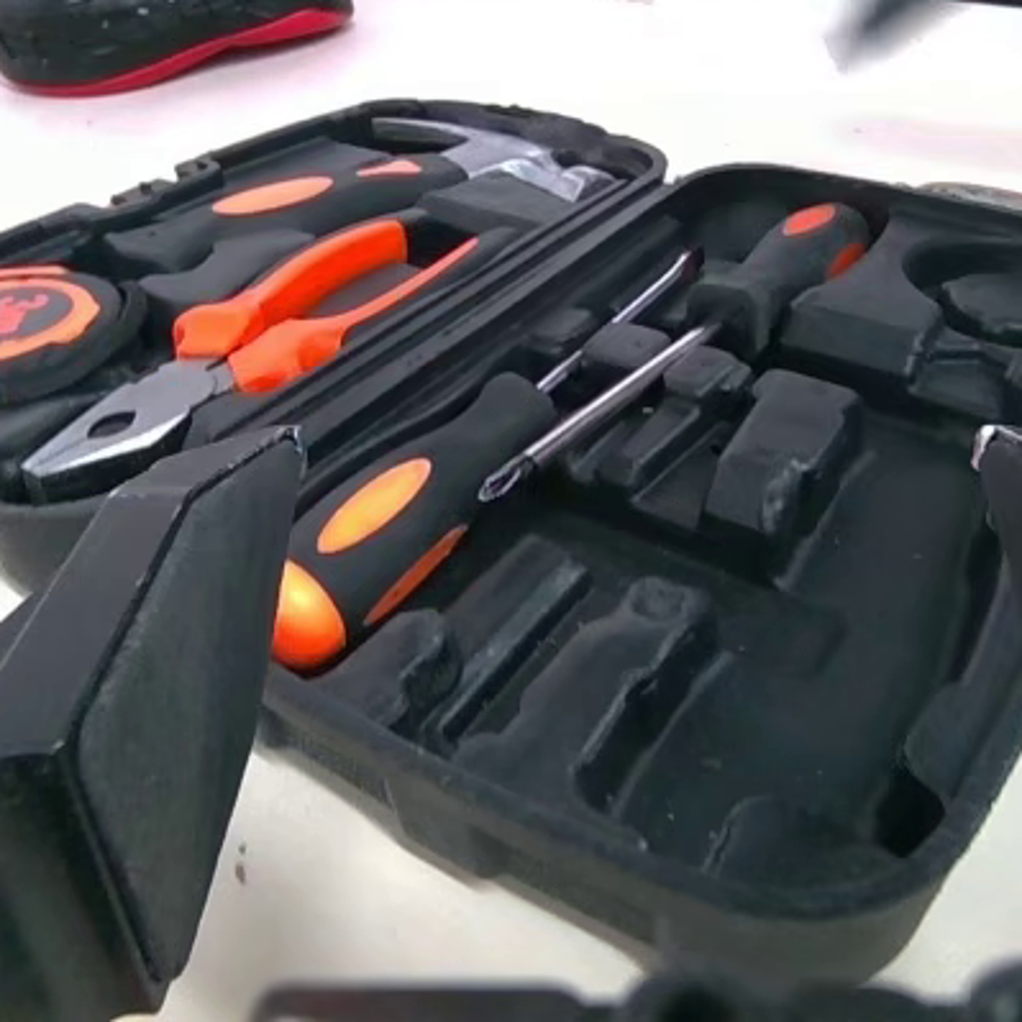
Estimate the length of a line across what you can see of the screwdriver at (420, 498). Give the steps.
Actual span ≈ 2.2 cm
Edge pixels: (384, 457), (457, 539)
Apparent span = sqrt((457 - 384)^2 + (539 - 457)^2) = 110 px
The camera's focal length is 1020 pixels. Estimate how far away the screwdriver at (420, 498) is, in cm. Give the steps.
Distance from the camera = focal length * actual span / apparent span = 1020 * 2.2 / 110 = 20.4 cm
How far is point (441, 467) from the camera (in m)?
0.202
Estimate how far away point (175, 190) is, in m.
0.308
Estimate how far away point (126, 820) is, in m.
0.064
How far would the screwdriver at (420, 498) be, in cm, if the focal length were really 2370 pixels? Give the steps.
Distance from the camera = focal length * actual span / apparent span = 2370 * 2.2 / 110 = 47.4 cm
